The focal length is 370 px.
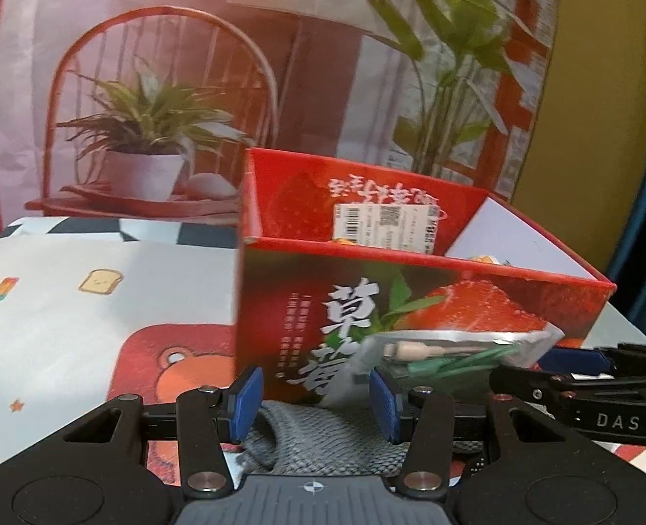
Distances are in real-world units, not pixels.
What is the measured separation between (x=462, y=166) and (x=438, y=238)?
0.963ft

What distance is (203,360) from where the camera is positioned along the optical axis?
266 millimetres

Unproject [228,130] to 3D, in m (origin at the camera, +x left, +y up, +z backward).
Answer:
(0.153, 0.218, -0.559)

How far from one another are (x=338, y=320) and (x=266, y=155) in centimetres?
22.8

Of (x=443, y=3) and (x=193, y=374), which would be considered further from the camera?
(x=443, y=3)

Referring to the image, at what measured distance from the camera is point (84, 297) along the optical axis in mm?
296

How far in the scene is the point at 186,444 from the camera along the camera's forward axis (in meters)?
0.07

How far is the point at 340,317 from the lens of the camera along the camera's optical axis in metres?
0.20

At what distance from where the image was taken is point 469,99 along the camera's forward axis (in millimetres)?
595

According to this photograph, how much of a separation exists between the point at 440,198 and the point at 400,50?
0.31 m

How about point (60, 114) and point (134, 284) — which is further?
point (60, 114)

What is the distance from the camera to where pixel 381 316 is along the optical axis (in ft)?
0.68

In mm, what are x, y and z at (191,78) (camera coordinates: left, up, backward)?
(205, 296, -502)

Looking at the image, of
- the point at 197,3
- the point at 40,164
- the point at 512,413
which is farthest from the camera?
the point at 40,164

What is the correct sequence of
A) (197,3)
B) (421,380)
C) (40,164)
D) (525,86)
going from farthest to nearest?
(525,86)
(40,164)
(197,3)
(421,380)

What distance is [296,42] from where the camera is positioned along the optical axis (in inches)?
19.91

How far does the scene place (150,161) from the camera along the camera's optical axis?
0.55m

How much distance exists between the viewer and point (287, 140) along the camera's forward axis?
588 millimetres

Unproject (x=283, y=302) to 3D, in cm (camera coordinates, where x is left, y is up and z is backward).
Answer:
(2.1, -2.1, -19.1)

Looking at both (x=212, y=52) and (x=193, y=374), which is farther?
(x=212, y=52)

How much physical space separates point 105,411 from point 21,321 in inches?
10.64

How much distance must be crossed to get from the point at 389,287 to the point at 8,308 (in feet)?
1.12

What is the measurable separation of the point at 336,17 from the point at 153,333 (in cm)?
52.9
